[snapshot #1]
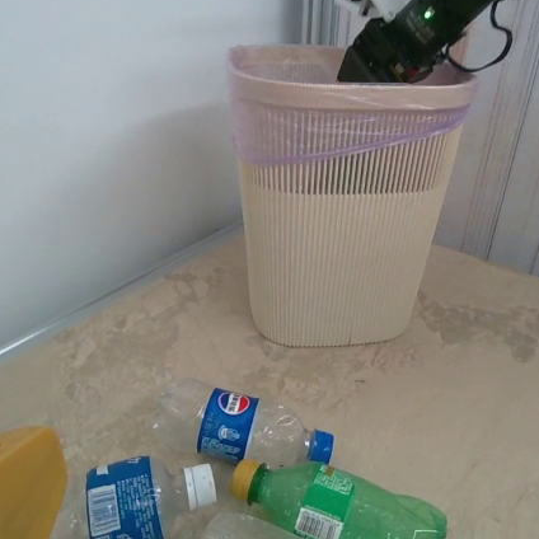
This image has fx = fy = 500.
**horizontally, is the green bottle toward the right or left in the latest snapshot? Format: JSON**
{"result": "right"}

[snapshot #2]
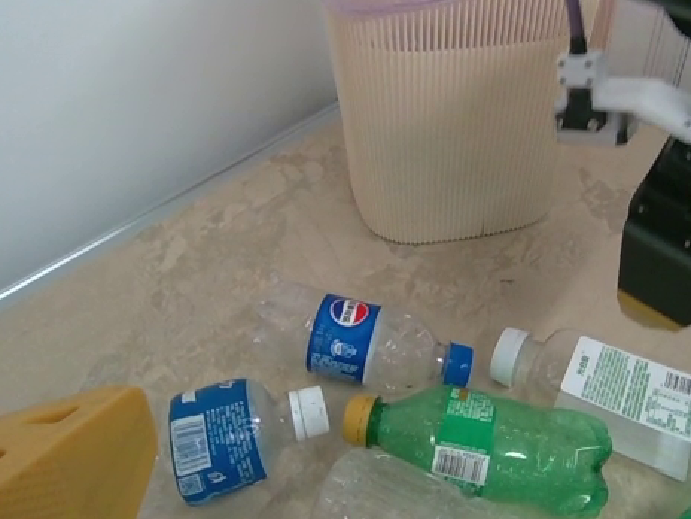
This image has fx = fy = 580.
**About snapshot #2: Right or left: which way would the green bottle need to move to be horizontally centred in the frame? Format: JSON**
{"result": "left"}

